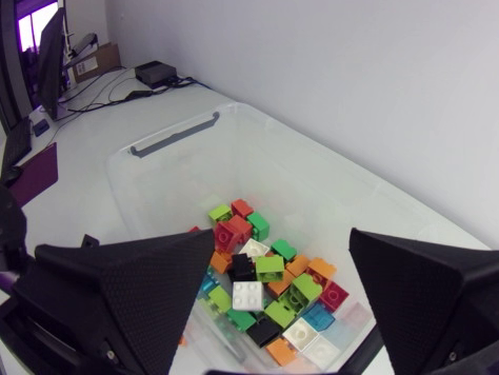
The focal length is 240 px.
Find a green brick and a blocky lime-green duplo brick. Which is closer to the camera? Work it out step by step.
Green brick: pixel (260, 227), depth ≈ 33.3 cm
Blocky lime-green duplo brick: pixel (270, 265), depth ≈ 25.3 cm
Compare the depths: 25.3 < 33.3
Closer: blocky lime-green duplo brick
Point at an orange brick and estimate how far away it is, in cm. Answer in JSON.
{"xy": [279, 350], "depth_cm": 20.5}
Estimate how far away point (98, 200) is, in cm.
37.0
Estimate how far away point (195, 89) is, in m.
0.776
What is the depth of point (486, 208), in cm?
34.2
